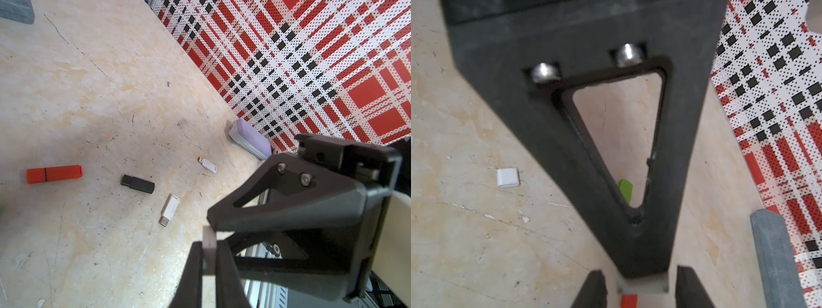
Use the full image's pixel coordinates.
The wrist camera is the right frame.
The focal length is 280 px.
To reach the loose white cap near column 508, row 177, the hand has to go left.
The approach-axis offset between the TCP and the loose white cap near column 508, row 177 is 167 mm.
